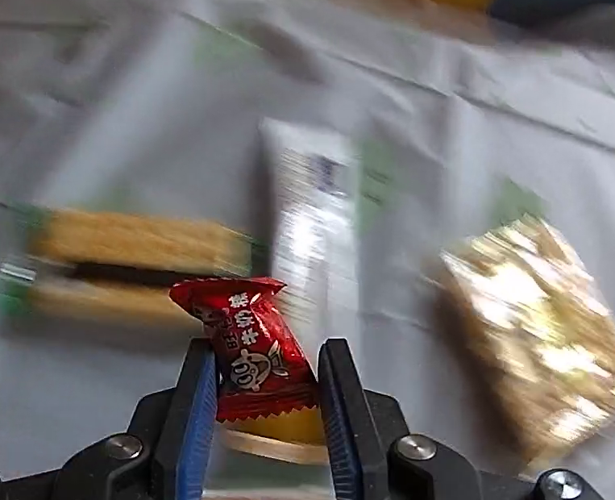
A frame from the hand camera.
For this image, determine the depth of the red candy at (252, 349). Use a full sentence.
The depth at the red candy at (252, 349) is 11.2 cm.
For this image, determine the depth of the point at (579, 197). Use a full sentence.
The depth at the point at (579, 197) is 26.4 cm.
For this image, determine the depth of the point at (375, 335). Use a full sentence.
The depth at the point at (375, 335) is 20.8 cm.
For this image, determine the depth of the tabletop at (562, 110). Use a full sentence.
The depth at the tabletop at (562, 110) is 30.7 cm.
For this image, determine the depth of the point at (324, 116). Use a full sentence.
The depth at the point at (324, 116) is 27.5 cm.
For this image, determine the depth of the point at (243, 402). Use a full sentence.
The depth at the point at (243, 402) is 11.1 cm.
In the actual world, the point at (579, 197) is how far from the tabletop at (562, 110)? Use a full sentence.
The tabletop at (562, 110) lies at a distance from the point at (579, 197) of about 8.0 cm.
